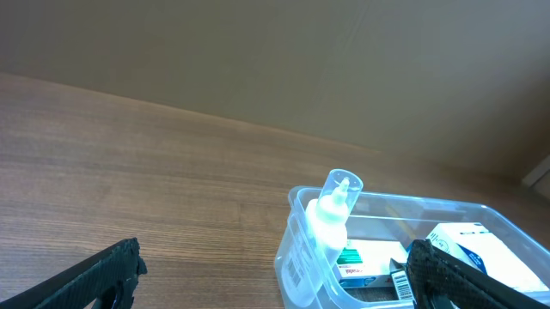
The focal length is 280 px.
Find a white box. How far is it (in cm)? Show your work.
Position in the image: (362, 267)
Edges: (370, 240), (370, 287)
Size in pixels = 287 − 240 = 47 px
Actual size ≈ 5.6 cm
Distance from the camera = focal length × actual size / size in pixels = 280 × 5.6 / 47 = 33.4 cm
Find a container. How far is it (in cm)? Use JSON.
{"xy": [390, 217], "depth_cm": 34.2}
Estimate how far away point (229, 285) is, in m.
0.276
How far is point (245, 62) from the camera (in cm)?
55.8
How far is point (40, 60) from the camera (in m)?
0.499
